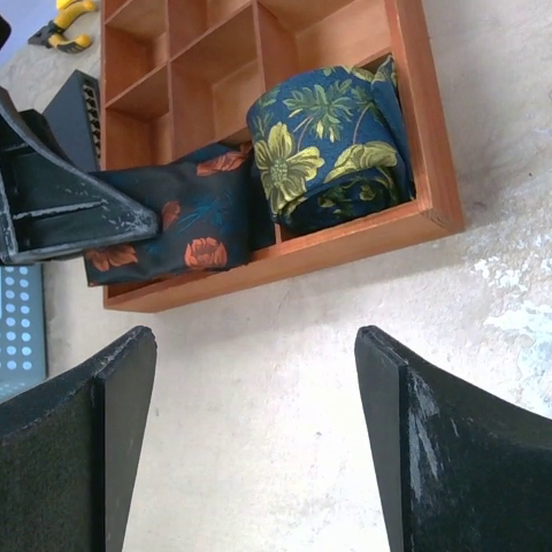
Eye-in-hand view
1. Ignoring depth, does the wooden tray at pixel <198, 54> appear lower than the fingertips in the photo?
No.
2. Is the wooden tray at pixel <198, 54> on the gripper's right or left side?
Left.
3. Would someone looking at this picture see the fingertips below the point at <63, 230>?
Yes.
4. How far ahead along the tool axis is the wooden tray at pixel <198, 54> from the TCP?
Roughly 0.275 m.
